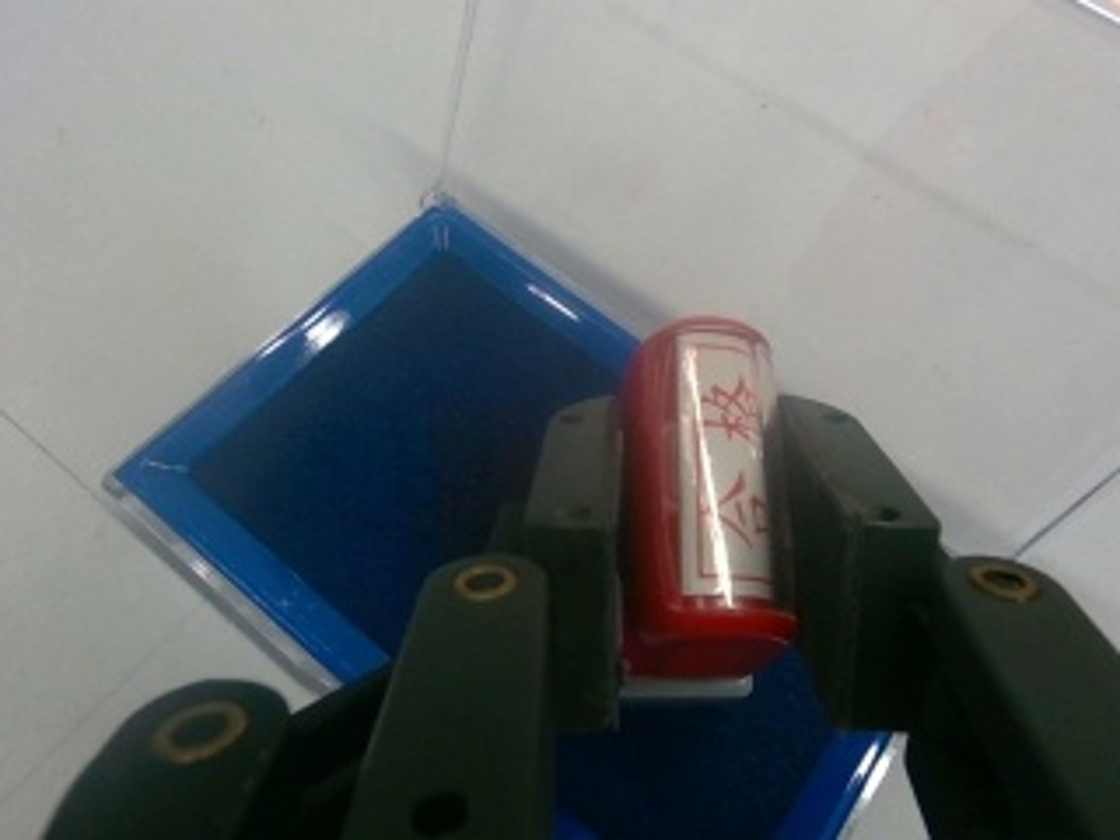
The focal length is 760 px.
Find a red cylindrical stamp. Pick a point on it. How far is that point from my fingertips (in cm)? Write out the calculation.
Where the fingertips would meet: pixel (688, 463), depth ≈ 11.2 cm
Red cylindrical stamp: pixel (708, 621), depth ≈ 8.4 cm
Ahead = object depth - fingertip depth = 8.4 - 11.2 = -2.8 cm
Right of the fingertips ≈ 0.0 cm
Down from the fingertips ≈ 1.6 cm
Distance = √(ahead² + right² + down²) = √((-2.8)² + 0.0² + 1.6²) = 3.2 cm
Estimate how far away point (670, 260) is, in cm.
18.4
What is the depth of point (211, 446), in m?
0.136
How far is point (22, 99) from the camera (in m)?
0.184
